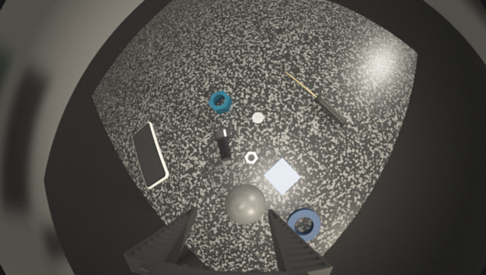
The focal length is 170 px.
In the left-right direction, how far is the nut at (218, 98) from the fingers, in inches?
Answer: About 1.6 inches to the left.
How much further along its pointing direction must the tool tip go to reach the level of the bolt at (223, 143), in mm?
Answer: About 142 millimeters.
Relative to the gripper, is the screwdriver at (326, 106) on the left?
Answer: No.
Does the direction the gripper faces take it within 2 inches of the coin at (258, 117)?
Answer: No.
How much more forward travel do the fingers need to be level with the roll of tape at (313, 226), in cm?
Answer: Estimated 7.0 centimeters.
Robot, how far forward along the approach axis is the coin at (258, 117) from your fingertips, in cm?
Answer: The coin at (258, 117) is 16.7 centimeters ahead.
